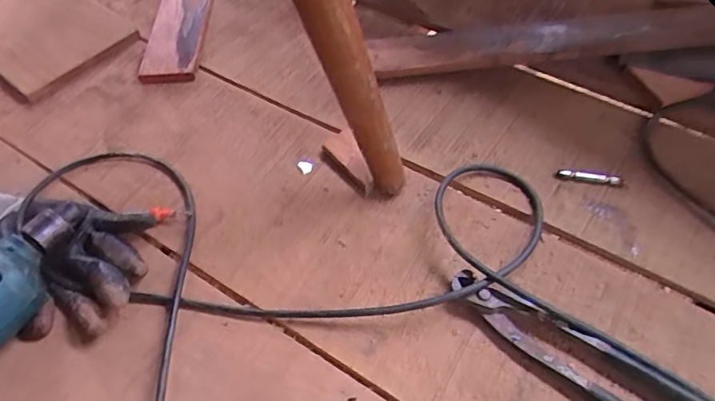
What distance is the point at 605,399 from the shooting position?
0.376m

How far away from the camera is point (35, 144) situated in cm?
57.4

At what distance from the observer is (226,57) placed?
646 mm

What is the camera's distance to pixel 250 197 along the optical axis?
1.676 ft

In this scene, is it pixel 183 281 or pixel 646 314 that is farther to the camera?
pixel 183 281

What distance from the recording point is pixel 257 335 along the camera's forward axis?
433 mm

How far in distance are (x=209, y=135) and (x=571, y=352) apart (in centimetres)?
40.4

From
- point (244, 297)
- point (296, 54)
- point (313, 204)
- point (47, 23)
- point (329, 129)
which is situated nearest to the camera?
point (244, 297)

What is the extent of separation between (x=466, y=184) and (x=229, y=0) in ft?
1.440

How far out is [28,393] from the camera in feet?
1.357

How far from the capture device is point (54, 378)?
42.0cm

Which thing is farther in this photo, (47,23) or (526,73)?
(47,23)

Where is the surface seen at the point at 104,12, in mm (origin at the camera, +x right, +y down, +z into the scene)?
(-333, -248, 701)

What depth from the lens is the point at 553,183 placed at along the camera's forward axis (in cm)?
48.7

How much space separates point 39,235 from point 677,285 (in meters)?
0.530

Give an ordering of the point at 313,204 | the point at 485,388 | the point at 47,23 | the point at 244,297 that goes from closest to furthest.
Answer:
the point at 485,388, the point at 244,297, the point at 313,204, the point at 47,23

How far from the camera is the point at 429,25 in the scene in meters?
0.634

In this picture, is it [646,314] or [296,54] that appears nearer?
[646,314]

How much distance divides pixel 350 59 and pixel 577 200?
246 mm

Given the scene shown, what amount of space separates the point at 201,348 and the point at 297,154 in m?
0.210

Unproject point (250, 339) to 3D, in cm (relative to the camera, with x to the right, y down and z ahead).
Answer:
(-8.6, 11.3, 43.0)

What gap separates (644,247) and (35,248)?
511 millimetres

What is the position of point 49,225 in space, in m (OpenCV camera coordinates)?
(-0.267, 0.022, 0.463)
